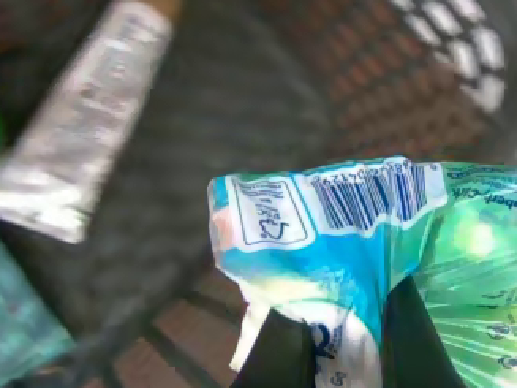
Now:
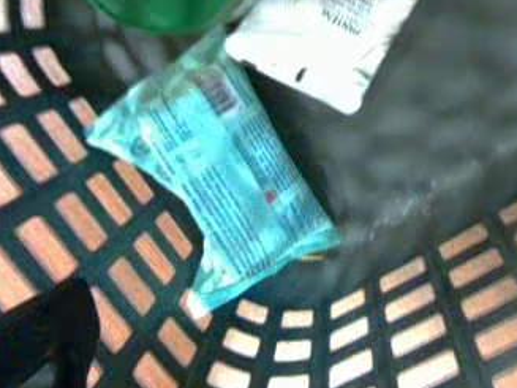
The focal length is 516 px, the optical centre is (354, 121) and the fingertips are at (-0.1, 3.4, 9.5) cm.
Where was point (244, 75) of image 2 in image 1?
out of view
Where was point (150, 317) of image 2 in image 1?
out of view
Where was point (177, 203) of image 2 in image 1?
out of view
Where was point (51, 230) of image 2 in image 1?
out of view
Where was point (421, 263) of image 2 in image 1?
[144, 340]
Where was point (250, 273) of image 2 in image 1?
out of view
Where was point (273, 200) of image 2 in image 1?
[15, 311]
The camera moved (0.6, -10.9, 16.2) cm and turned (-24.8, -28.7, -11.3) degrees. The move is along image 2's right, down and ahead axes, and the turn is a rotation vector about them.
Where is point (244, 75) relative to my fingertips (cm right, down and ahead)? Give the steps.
Match in image 1: out of view, so can't triangulate
Depth by eye ~ 25.3 cm
Right of the camera = (x - centre x) * depth / focal length = (244 - 354) * 25.3 / 516 = -5.4 cm
Down from the camera = (y - centre y) * depth / focal length = (75 - 121) * 25.3 / 516 = -2.3 cm
Offset = (right, down, depth) - fingertips = (-5.4, -2.3, 25.3) - (-0.1, 3.4, 9.5) = (-5.3, -5.7, 15.8) cm
Between the fingers? no
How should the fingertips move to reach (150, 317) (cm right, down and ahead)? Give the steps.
Match in image 1: out of view, so can't triangulate
Depth by eye ~ 22.4 cm
Right of the camera = (x - centre x) * depth / focal length = (150 - 354) * 22.4 / 516 = -8.9 cm
Down from the camera = (y - centre y) * depth / focal length = (317 - 121) * 22.4 / 516 = 8.5 cm
Offset = (right, down, depth) - fingertips = (-8.9, 8.5, 22.4) - (-0.1, 3.4, 9.5) = (-8.8, 5.1, 12.9) cm
Between the fingers? no
